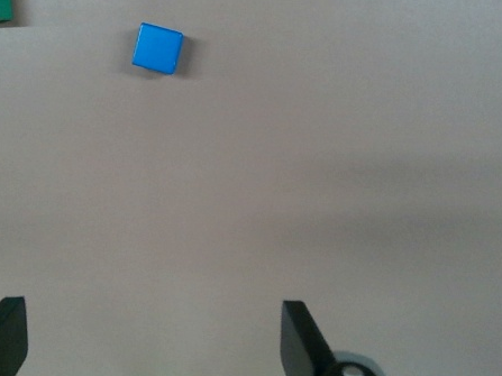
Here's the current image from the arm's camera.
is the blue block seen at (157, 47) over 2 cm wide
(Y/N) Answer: Y
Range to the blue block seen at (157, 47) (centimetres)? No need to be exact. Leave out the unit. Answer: 49
